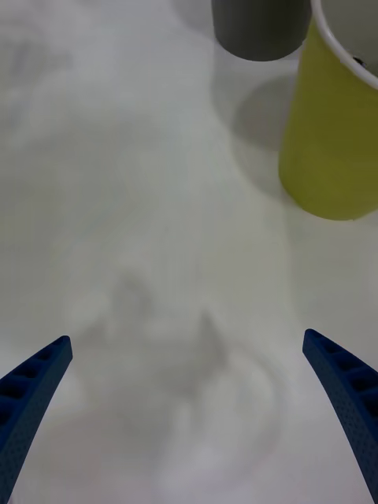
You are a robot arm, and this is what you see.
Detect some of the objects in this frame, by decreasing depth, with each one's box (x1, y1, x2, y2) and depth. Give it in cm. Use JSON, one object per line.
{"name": "dark gray cup", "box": [212, 0, 311, 61], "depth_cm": 43.1}
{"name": "yellow paper cup", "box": [279, 0, 378, 220], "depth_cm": 30.0}

